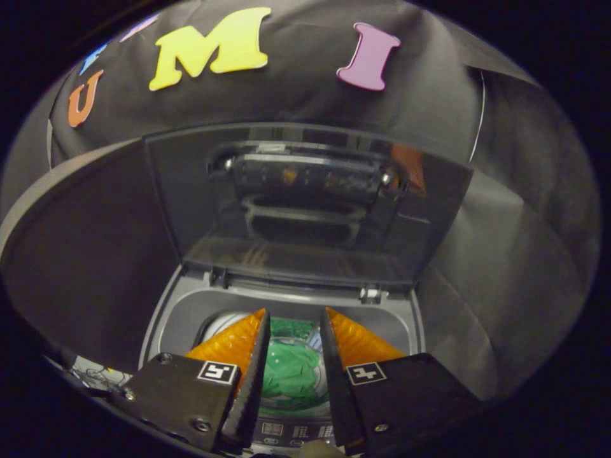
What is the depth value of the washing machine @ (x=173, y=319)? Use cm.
Somewhere near 22 centimetres.
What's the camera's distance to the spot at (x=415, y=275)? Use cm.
Somewhere near 25 centimetres.
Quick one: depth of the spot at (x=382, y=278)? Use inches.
10 inches.
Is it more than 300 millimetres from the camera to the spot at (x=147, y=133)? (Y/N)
Y.
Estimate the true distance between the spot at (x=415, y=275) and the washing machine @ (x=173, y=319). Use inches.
~14 inches
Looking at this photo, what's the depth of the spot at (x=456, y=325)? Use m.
0.43 metres.
